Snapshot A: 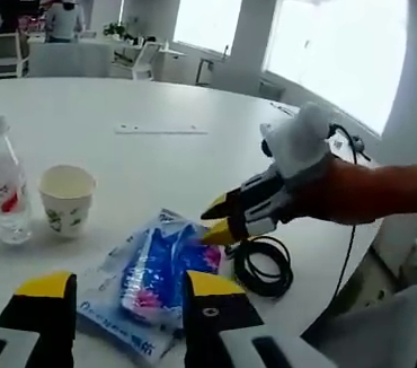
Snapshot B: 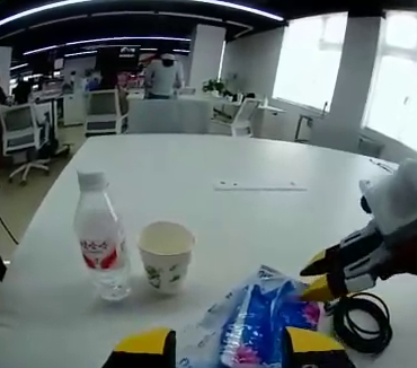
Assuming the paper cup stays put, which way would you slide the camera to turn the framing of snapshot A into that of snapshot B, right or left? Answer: left
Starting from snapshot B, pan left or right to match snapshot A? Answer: right
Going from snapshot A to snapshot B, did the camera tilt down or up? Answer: up
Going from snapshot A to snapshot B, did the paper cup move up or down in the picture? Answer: down
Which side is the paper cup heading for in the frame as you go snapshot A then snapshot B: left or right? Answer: right
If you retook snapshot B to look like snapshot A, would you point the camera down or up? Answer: down
